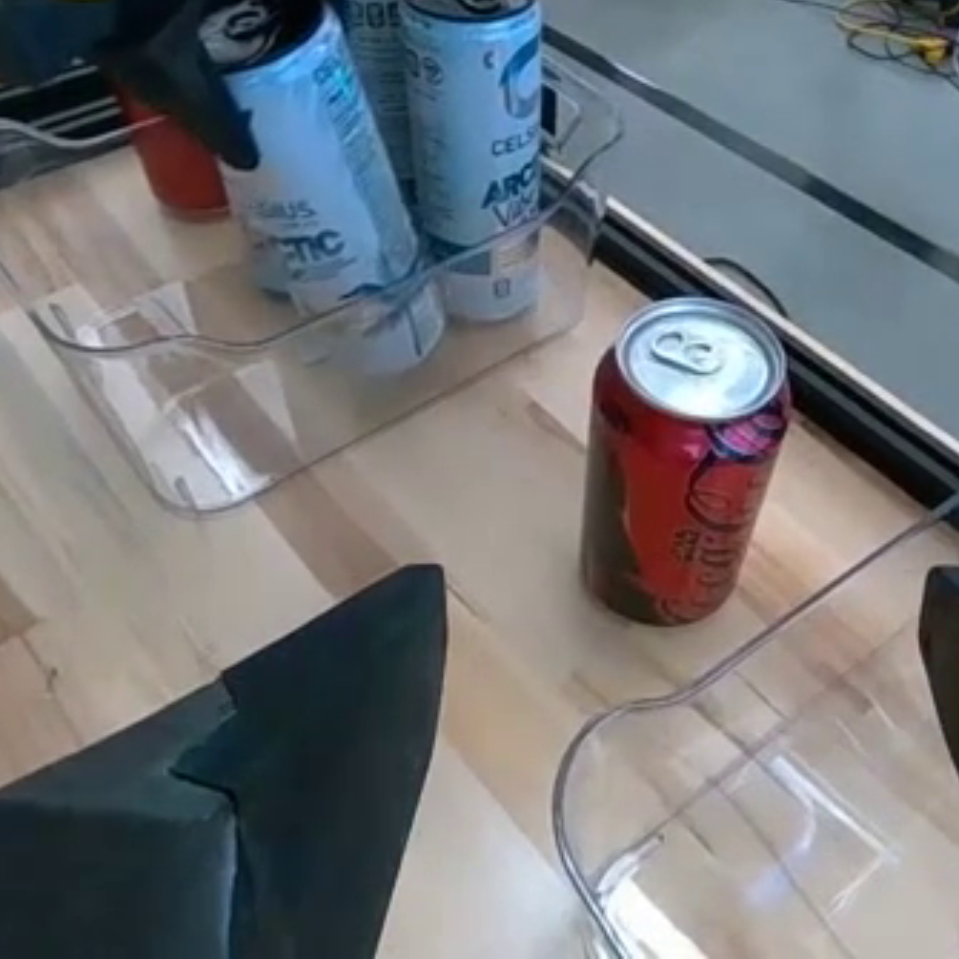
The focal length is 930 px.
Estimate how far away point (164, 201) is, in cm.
51.3
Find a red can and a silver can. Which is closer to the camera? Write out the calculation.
Red can: pixel (688, 387), depth ≈ 28.9 cm
Silver can: pixel (319, 210), depth ≈ 34.5 cm
Comparison: 28.9 < 34.5
Answer: red can
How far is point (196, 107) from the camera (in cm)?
27.9
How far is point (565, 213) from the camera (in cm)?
46.1
